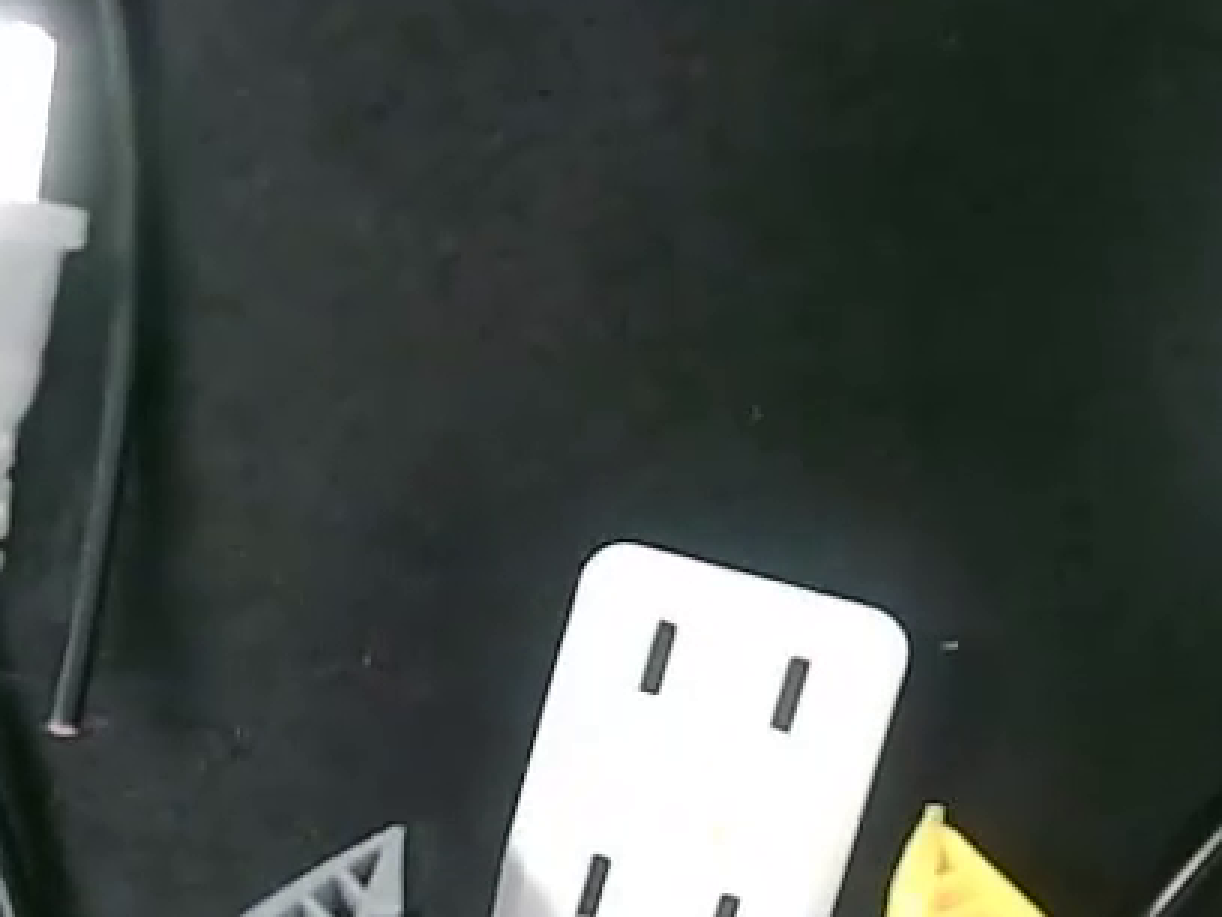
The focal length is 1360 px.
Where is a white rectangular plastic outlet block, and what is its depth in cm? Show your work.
Position in the image: (684, 834)
Edge pixels: (514, 821), (831, 908)
Size in the image = √((831 - 514)² + (908 - 821)²) = 329 px
Physical size ≈ 2.9 cm
Depth = focal length · physical size / size in the image = 1360 · 2.9 / 329 = 12.0 cm
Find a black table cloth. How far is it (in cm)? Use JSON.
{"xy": [471, 259], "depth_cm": 14.0}
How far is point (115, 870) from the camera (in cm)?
14.3
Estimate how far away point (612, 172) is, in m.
0.139
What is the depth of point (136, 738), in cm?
14.2
